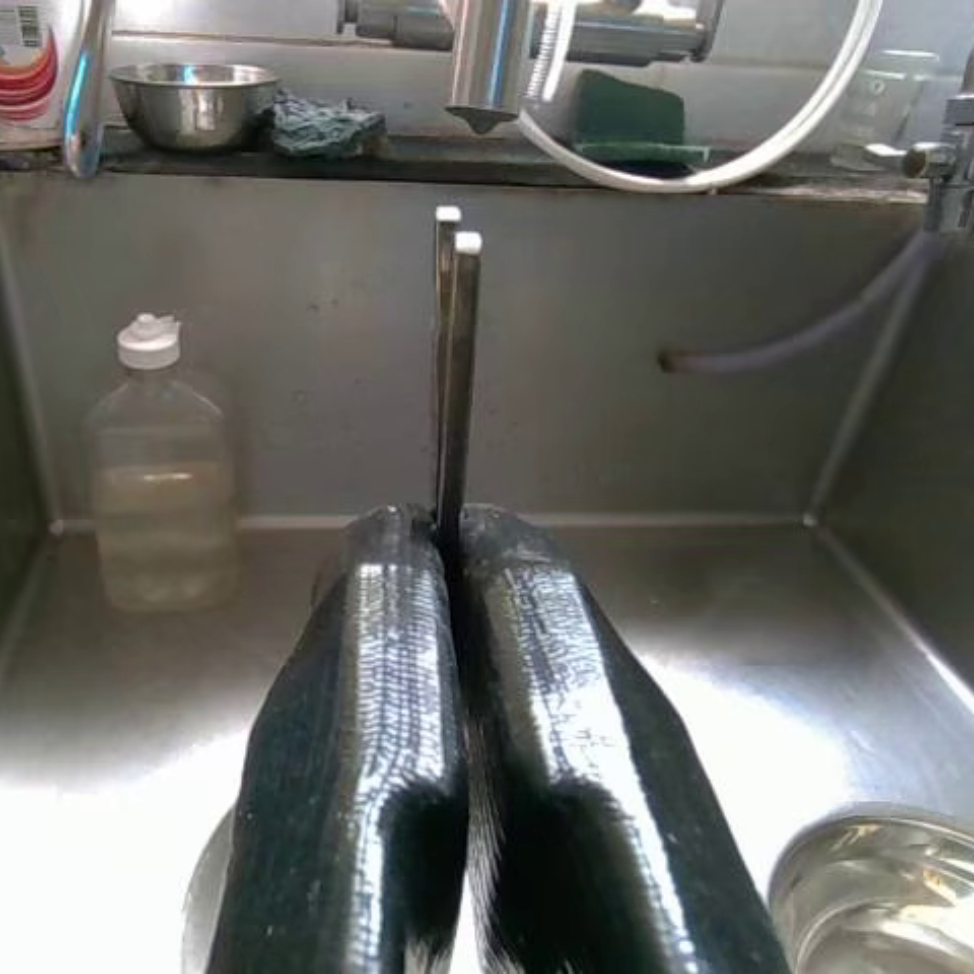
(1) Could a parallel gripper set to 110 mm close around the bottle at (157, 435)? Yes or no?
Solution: yes
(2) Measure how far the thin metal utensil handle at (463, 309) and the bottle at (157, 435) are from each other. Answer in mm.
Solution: 359
